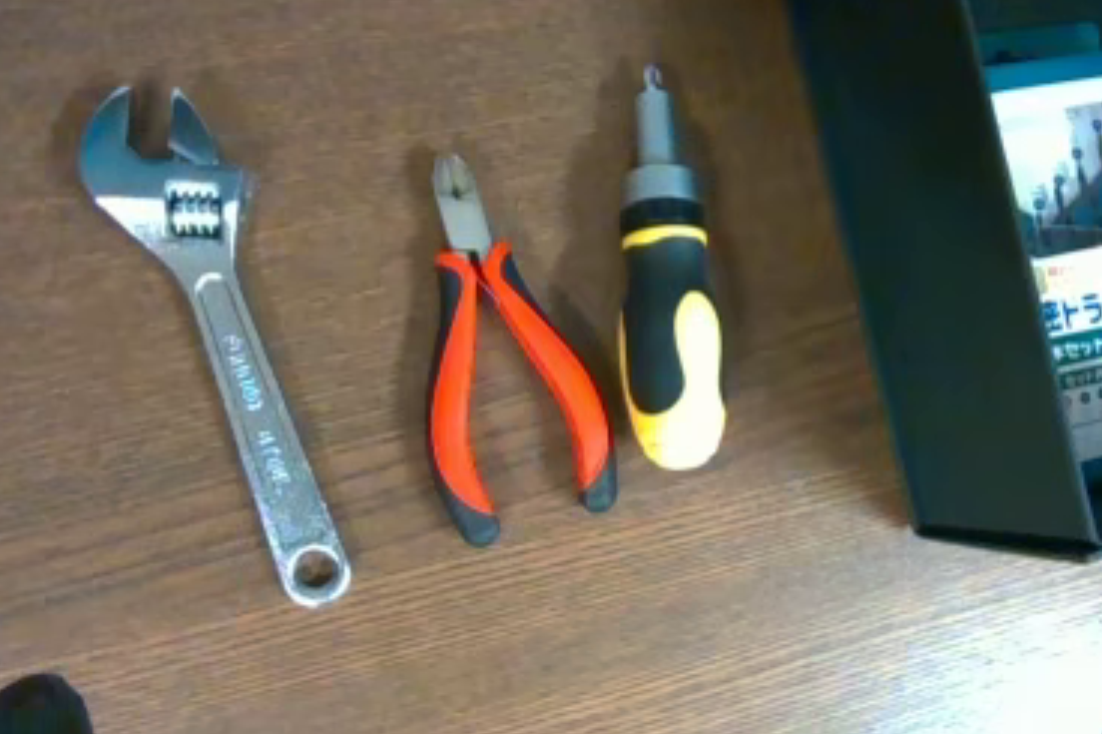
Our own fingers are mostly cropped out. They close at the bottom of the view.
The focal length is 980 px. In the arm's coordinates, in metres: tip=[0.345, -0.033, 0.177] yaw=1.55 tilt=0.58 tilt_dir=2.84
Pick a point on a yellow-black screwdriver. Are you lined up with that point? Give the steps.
Yellow-black screwdriver: at (669, 316)
Going straight down, the gripper lands at: (497, 569)
Offset right in the picture: about 0.044 m
Offset up in the picture: about 0.071 m
Picture right, in the arm's axes = (cos(yaw), sin(yaw)) = (cos(1.55), sin(1.55)) = (0.021, 1.000)
Picture up, in the arm's axes = (-sin(yaw), cos(yaw)) = (-1.000, 0.021)
Move = offset right * picture right + offset up * picture up = 0.044 * (0.021, 1.000) + 0.071 * (-1.000, 0.021) = (-0.070, 0.045) m
Target = tip + move = (0.345, -0.033) + (-0.070, 0.045) = (0.275, 0.012) m
Length of the move = sqrt((-0.070)^2 + 0.045^2) = 0.083 m
Lined up (within 0.02 m)? 0.083 >= 0.02, so no
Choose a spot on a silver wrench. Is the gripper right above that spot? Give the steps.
Silver wrench: at (172, 196)
Going straight down, the gripper lands at: (497, 569)
Offset right in the picture: about -0.090 m
Offset up in the picture: about 0.099 m
Picture right, in the arm's axes = (cos(yaw), sin(yaw)) = (cos(1.55), sin(1.55)) = (0.021, 1.000)
Picture up, in the arm's axes = (-sin(yaw), cos(yaw)) = (-1.000, 0.021)
Move = offset right * picture right + offset up * picture up = -0.090 * (0.021, 1.000) + 0.099 * (-1.000, 0.021) = (-0.101, -0.088) m
Target = tip + move = (0.345, -0.033) + (-0.101, -0.088) = (0.244, -0.121) m
Length of the move = sqrt((-0.101)^2 + (-0.088)^2) = 0.134 m
Lined up (within 0.02 m)? 0.134 >= 0.02, so no
